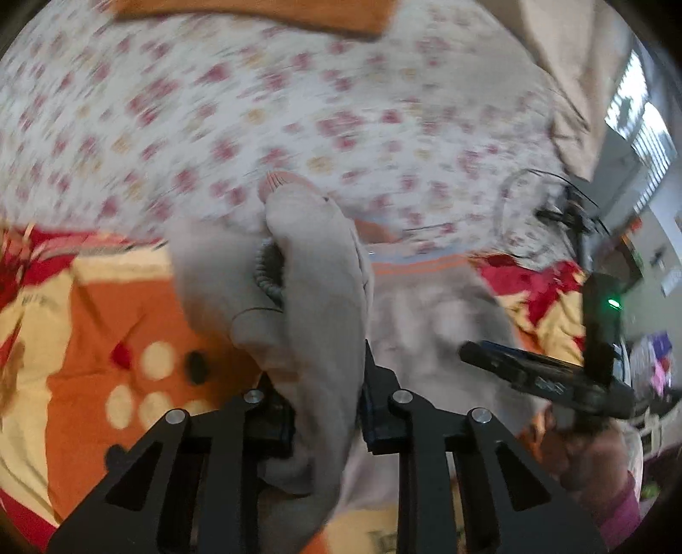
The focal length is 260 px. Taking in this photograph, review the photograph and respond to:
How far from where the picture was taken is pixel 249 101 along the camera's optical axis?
26.3 centimetres

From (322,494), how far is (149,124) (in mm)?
377

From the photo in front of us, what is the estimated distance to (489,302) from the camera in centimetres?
32.5

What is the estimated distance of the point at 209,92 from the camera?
9.40 inches

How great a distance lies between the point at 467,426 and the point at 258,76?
1.257 feet

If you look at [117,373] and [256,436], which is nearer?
[256,436]

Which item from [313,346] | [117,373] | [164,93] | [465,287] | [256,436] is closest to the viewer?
[256,436]

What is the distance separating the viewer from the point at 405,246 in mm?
334

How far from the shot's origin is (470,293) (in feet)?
1.07

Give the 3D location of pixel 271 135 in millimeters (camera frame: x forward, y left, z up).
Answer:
(285, 70, 179)

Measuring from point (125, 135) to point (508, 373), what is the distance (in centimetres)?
46.7

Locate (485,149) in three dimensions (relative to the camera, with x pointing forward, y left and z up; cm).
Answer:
(41.7, -32.0, 26.5)

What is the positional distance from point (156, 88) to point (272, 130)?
17.4 centimetres

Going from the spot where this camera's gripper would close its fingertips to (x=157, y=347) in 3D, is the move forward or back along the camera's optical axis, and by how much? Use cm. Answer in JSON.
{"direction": "forward", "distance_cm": 7.0}

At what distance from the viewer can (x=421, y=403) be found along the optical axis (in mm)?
75

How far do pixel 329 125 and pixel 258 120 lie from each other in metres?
0.09

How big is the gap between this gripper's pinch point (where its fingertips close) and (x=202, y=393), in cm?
13.6

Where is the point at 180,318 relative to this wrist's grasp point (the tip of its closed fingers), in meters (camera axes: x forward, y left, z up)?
(0.101, 0.148, -0.004)

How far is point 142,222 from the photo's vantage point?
269 millimetres

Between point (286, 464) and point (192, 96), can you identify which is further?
point (192, 96)

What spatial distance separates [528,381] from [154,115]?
0.46m

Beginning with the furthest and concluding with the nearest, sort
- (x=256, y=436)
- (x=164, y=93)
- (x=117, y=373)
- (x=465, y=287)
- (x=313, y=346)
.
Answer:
1. (x=465, y=287)
2. (x=164, y=93)
3. (x=117, y=373)
4. (x=313, y=346)
5. (x=256, y=436)

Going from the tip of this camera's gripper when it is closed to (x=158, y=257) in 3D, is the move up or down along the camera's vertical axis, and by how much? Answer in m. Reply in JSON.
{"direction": "up", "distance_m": 0.062}

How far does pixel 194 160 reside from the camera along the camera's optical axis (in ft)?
0.86

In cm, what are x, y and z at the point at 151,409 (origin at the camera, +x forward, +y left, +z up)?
(16.1, 14.7, -10.8)

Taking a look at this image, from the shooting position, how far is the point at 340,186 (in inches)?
13.12

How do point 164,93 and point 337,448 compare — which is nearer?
point 337,448
